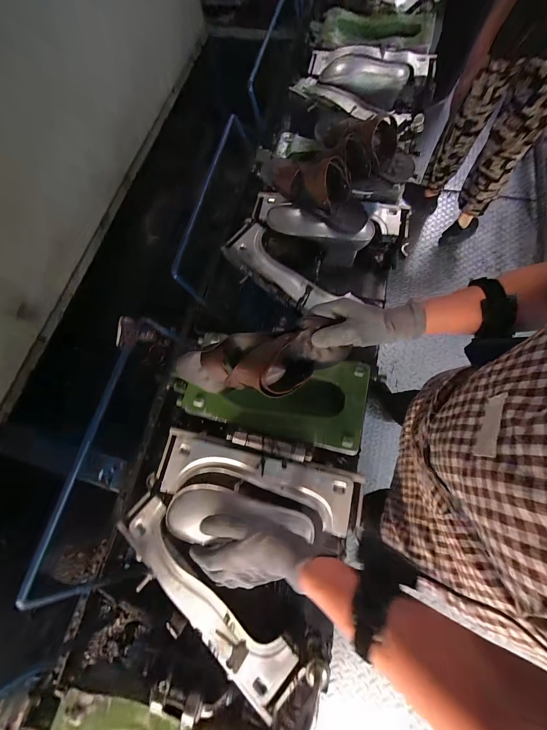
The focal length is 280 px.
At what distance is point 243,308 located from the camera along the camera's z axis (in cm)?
81.8

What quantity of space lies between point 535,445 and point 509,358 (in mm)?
114

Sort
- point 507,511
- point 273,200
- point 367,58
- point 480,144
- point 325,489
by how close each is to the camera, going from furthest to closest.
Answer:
point 480,144 > point 367,58 > point 273,200 > point 325,489 > point 507,511

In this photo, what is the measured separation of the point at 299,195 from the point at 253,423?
520mm

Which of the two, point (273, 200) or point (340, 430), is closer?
point (340, 430)

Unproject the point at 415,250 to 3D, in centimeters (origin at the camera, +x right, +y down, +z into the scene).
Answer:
(83.7, -67.8, 160.1)

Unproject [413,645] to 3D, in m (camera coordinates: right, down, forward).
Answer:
(0.137, 0.274, 0.282)

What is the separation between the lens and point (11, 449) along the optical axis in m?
0.861

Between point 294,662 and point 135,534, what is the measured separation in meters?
0.318

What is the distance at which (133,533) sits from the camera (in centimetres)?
49.4

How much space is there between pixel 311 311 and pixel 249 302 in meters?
0.438

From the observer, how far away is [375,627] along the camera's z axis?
294 mm

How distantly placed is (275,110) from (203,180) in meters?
0.662

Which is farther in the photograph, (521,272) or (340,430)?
(340,430)

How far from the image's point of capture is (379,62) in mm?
806

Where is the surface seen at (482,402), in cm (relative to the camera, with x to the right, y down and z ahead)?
(22.1, 3.9, 29.5)

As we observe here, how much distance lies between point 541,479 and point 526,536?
45mm

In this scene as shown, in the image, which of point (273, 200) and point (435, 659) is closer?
point (435, 659)

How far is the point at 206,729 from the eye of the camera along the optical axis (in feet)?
1.413

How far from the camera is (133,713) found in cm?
44.0

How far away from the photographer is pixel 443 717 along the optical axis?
24.7 centimetres

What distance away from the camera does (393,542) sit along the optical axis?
57.2cm

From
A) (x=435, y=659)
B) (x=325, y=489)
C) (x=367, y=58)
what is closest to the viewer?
(x=435, y=659)
